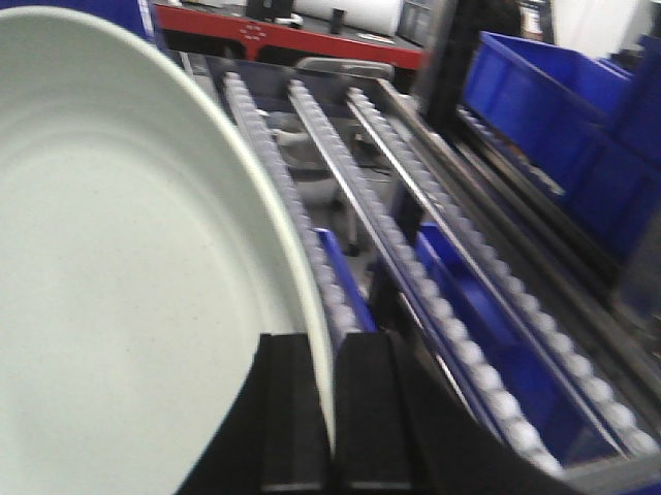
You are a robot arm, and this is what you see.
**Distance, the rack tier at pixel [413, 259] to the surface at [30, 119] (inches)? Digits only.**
27.0

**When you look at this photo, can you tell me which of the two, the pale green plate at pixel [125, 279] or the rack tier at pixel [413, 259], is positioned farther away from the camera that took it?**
rack tier

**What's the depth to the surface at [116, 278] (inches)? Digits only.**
6.9

